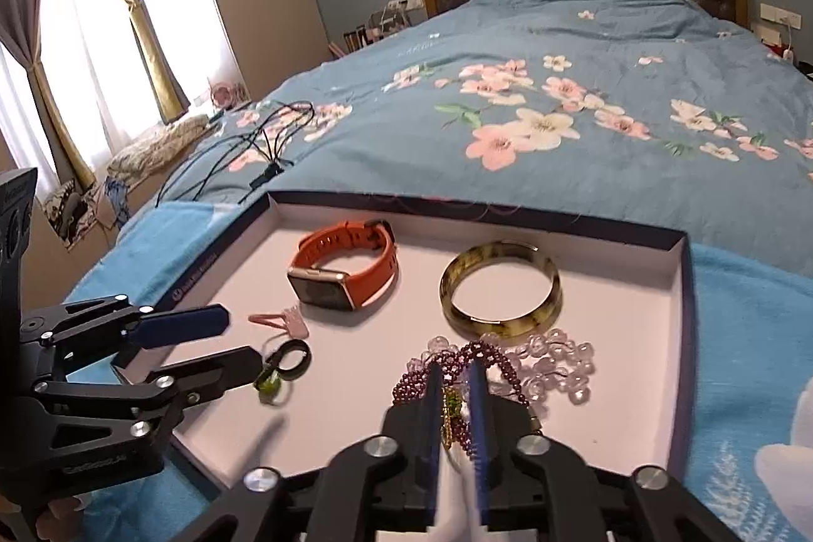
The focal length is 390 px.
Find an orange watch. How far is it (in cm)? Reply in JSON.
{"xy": [337, 289], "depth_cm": 19.8}
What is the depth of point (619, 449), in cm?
13.1
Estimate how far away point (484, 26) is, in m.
1.18
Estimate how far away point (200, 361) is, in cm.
13.3
